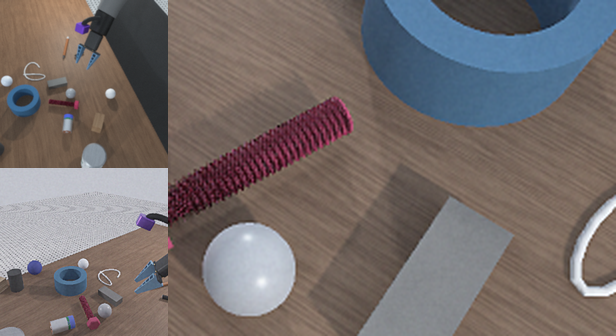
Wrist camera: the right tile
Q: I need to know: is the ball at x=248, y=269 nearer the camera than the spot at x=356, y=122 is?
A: Yes
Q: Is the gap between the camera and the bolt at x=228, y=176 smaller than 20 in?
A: Yes
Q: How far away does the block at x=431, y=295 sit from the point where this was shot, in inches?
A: 10.2 in
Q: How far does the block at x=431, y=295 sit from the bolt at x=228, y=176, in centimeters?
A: 10.1 cm
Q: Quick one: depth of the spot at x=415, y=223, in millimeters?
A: 295 mm
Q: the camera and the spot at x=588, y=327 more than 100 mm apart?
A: Yes
